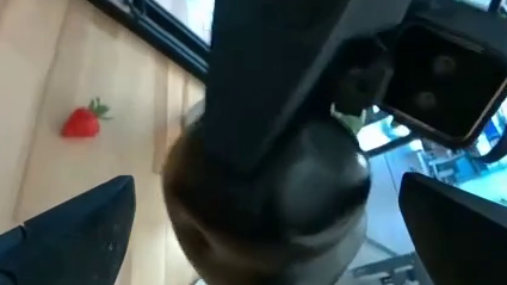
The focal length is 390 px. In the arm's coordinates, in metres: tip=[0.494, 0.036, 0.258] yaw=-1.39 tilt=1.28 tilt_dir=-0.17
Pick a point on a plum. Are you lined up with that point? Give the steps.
Plum: at (266, 203)
Going straight down, the gripper lands at: (279, 194)
Offset right in the image ≈ -0.016 m
Offset up in the image ≈ -0.014 m
Image right, in the arm's axes = (cos(yaw), sin(yaw)) = (cos(-1.39), sin(-1.39)) = (0.180, -0.984)
Image up, in the arm's axes = (-sin(yaw), cos(yaw)) = (0.984, 0.180)
Move = offset right * image right + offset up * image up = -0.016 * (0.180, -0.984) + (-0.014) * (0.984, 0.180) = (-0.017, 0.013) m
Target = tip + move = (0.494, 0.036) + (-0.017, 0.013) = (0.477, 0.049) m
Length of the move = sqrt((-0.017)^2 + 0.013^2) = 0.021 m
Lined up (within 0.02 m)? 0.021 >= 0.02, so no
